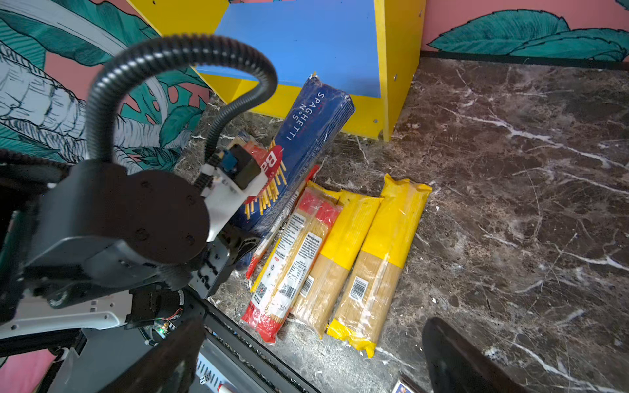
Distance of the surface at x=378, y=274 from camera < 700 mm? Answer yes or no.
Yes.
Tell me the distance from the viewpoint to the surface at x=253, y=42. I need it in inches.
About 20.4 in.
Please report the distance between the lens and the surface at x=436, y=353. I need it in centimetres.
About 8.3 cm.
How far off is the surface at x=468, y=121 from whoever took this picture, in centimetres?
About 45.0 cm.
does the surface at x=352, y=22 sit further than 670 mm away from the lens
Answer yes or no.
No.
